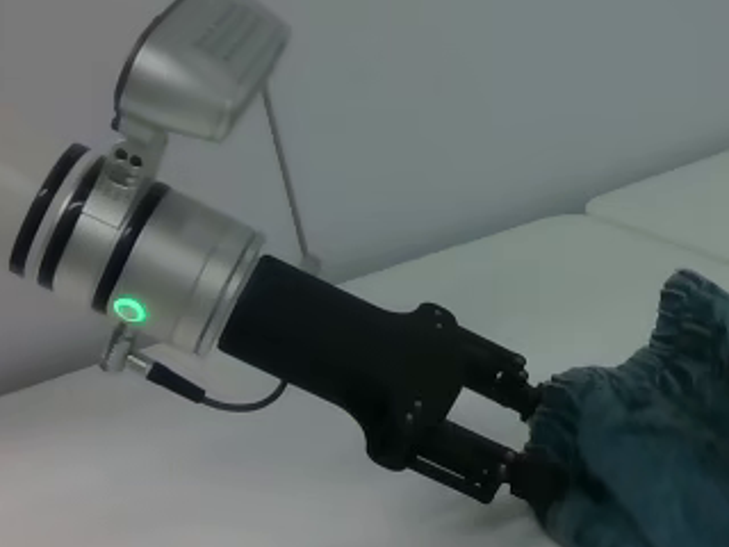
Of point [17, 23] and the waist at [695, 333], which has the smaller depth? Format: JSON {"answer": "waist at [695, 333]"}
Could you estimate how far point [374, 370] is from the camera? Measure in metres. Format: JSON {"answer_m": 0.54}
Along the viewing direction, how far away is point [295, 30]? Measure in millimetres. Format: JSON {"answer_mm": 879}
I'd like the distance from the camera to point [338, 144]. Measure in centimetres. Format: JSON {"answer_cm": 91}
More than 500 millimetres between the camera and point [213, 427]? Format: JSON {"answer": true}
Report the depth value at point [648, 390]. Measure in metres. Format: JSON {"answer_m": 0.59}
